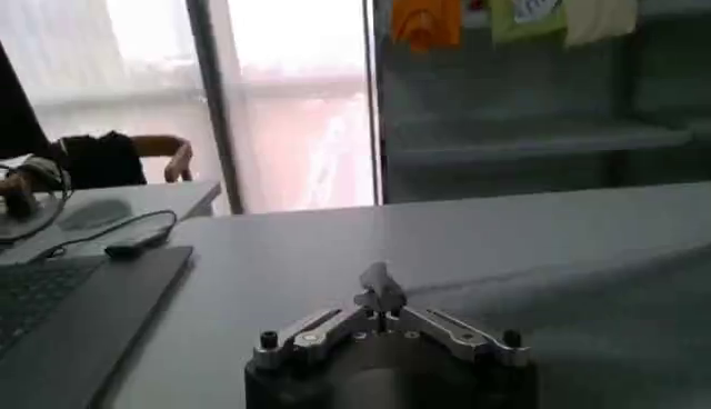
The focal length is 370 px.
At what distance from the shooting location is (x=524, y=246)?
0.430 m

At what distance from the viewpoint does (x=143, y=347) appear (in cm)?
32.1

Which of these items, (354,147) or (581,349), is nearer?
(581,349)

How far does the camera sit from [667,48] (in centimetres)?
122.0

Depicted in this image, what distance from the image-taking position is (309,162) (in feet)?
5.569

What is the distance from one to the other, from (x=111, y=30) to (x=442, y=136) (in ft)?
4.795

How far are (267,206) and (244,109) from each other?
466 mm

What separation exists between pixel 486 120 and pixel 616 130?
41.4 cm

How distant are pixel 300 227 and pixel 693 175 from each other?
5.517ft

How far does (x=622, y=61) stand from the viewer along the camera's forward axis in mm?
1309

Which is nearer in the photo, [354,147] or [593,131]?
[593,131]

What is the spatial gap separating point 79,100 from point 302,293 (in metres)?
1.852

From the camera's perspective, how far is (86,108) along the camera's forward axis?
1.669 meters

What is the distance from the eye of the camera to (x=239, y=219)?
1.873 ft

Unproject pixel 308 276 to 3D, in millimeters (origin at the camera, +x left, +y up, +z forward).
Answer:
(54, -75, 409)

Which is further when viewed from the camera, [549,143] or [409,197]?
[409,197]

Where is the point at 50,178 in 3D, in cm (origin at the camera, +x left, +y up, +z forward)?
(111.0, 11.1, 131.7)

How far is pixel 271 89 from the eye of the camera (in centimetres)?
159.3

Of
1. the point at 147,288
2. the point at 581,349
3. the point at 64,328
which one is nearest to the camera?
the point at 581,349

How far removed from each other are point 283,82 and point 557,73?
1.082 meters

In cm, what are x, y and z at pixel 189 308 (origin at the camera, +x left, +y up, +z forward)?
(16.9, -10.0, 36.9)

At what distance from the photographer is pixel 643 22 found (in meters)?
1.207

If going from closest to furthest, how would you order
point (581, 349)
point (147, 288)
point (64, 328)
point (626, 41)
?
1. point (581, 349)
2. point (64, 328)
3. point (147, 288)
4. point (626, 41)
